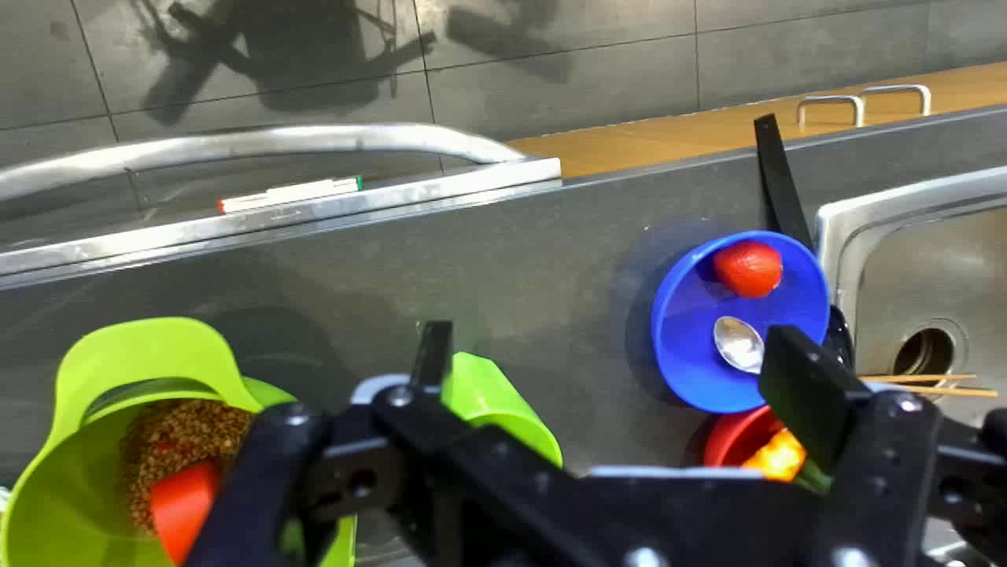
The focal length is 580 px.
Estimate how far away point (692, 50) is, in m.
1.32
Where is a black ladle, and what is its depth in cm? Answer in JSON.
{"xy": [774, 166], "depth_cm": 43.6}
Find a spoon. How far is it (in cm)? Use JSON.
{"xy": [735, 337], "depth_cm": 45.7}
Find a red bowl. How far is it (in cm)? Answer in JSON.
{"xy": [743, 431], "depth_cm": 46.6}
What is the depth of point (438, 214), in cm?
39.7
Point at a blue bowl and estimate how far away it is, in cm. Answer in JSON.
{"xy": [694, 300], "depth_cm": 45.0}
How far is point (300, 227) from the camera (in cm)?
39.4
